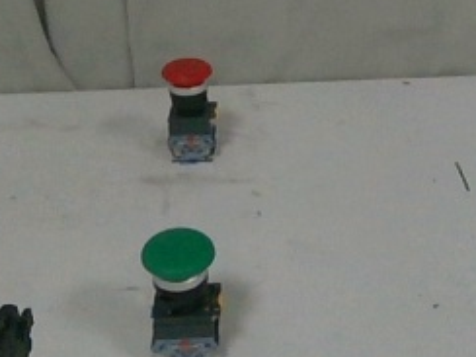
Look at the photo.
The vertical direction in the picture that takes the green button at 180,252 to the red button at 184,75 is up.
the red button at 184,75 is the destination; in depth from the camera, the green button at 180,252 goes farther
